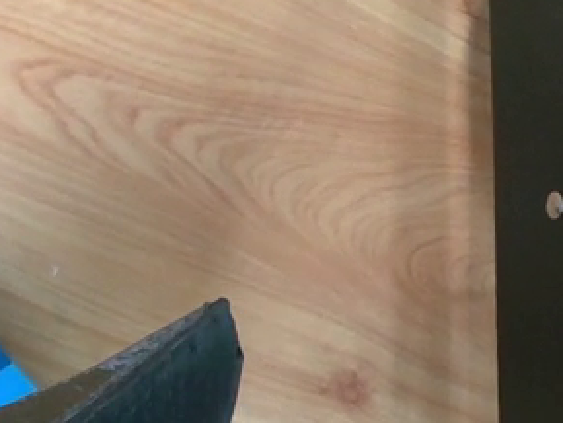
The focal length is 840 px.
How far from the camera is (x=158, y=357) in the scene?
0.121m

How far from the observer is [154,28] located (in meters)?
0.267

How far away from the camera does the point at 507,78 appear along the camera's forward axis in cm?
26.0

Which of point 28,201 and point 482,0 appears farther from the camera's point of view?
point 482,0

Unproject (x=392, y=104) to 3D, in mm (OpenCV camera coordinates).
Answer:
(38, -36, 287)

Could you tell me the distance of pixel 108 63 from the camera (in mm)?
262

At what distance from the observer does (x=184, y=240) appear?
10.42 inches

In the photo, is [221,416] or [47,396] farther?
[221,416]

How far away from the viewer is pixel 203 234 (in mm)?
266

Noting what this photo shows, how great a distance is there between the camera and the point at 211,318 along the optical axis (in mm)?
143

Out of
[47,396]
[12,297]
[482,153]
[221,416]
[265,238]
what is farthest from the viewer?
[482,153]

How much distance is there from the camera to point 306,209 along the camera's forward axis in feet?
0.904

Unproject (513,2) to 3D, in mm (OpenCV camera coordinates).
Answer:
(72, -66, 257)

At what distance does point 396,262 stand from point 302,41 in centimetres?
7.8

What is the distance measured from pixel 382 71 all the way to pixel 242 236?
0.241 ft

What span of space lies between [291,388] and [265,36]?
111 millimetres

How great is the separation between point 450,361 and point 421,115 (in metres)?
0.086

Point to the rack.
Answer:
(534, 43)
